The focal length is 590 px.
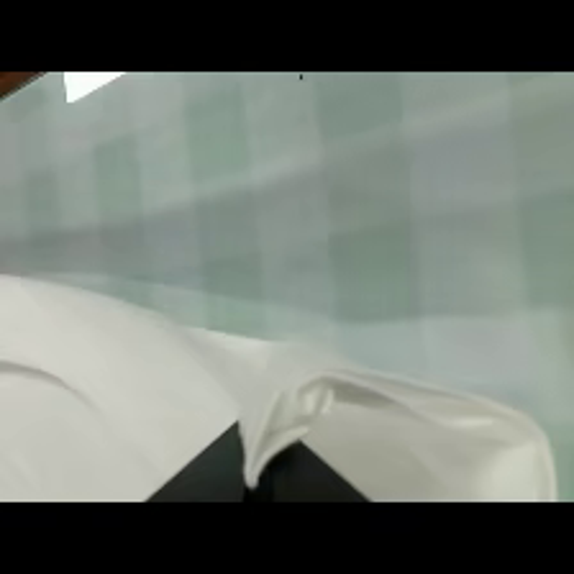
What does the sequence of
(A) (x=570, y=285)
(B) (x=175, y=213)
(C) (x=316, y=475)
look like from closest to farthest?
(C) (x=316, y=475), (A) (x=570, y=285), (B) (x=175, y=213)

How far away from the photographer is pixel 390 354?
0.821 ft

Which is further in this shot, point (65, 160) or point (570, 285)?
point (65, 160)

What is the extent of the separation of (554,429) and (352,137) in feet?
0.460

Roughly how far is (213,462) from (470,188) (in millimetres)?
145

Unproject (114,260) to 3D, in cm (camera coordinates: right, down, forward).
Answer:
(-8.2, -3.6, 35.5)

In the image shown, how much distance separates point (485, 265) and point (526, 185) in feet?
0.102

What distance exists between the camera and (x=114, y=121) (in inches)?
13.45

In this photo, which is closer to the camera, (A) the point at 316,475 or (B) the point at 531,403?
(A) the point at 316,475

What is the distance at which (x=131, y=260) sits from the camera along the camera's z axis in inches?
13.58

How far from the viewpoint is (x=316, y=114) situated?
26.0cm

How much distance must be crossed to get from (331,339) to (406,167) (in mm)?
81

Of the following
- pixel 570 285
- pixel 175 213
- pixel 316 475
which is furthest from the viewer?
pixel 175 213

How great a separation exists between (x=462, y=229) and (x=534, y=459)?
0.090m

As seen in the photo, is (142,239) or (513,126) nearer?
(513,126)

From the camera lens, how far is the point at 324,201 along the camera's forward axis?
0.859 ft

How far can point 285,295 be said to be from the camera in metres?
0.281

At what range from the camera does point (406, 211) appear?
23.9cm

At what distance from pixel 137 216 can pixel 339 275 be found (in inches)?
5.36

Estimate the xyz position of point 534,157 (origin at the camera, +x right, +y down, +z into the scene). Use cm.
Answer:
(10.1, -5.7, 20.9)

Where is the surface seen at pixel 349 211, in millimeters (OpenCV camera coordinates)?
(44, -47, 255)

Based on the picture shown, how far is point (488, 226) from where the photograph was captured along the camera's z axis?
22.0 centimetres

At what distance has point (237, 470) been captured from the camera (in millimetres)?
149
